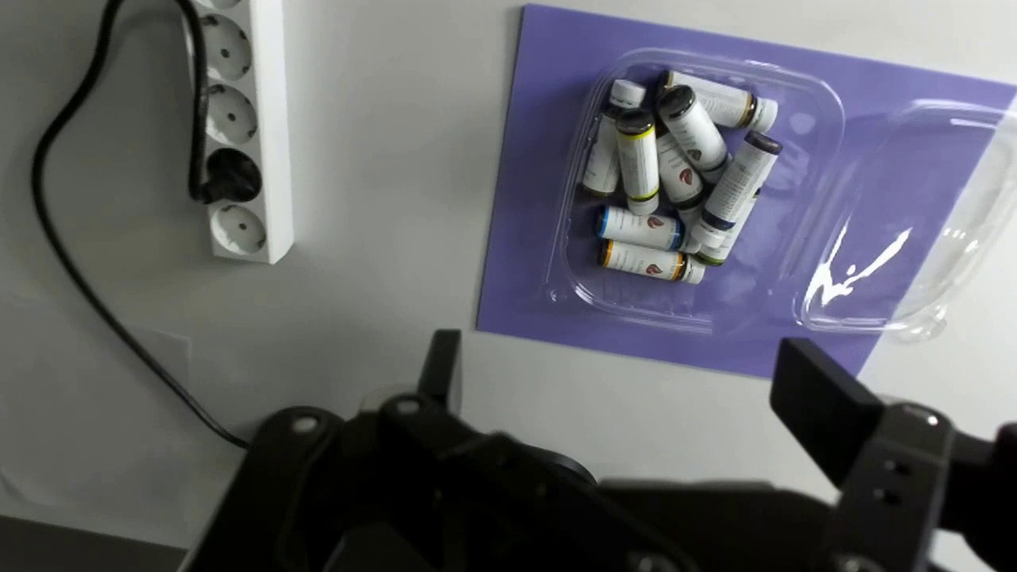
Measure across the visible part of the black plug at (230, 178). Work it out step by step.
Actual size ≈ 3.6 cm
Edge pixels: (229, 147), (231, 200)
Apparent size = √((231 − 229)² + (200 − 147)²) = 53 px
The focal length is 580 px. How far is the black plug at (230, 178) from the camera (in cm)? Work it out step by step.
Depth = focal length × actual size / apparent size = 580 × 3.6 / 53 = 39.4 cm
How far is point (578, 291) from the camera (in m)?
0.478
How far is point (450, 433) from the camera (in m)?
0.106
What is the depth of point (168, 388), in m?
0.568
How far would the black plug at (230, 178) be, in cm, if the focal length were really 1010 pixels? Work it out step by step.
Depth = focal length × actual size / apparent size = 1010 × 3.6 / 53 = 68.6 cm
